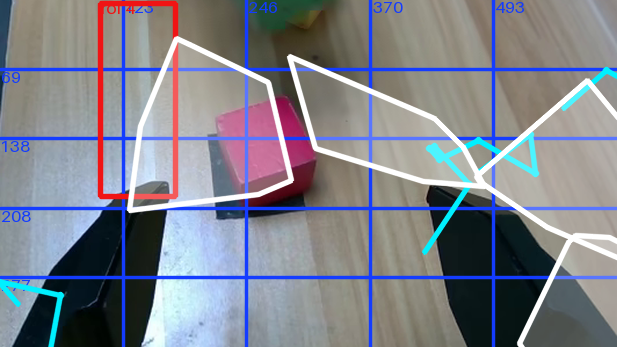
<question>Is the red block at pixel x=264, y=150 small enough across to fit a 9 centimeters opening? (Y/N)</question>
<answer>Y</answer>
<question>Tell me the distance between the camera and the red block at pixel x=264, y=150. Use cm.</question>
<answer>22.4</answer>
